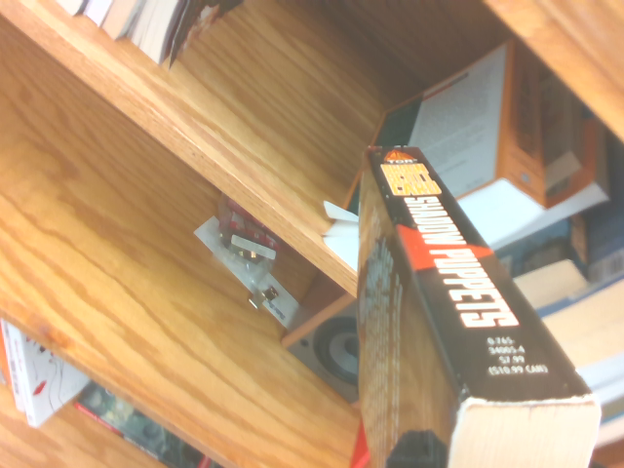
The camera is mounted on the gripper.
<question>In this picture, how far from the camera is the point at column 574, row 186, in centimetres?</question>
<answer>45.6</answer>
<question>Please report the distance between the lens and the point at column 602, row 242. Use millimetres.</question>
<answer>440</answer>
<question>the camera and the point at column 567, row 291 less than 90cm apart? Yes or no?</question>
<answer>Yes</answer>
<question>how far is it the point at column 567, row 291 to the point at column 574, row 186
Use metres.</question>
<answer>0.082</answer>
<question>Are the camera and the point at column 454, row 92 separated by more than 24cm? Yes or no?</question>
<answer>Yes</answer>
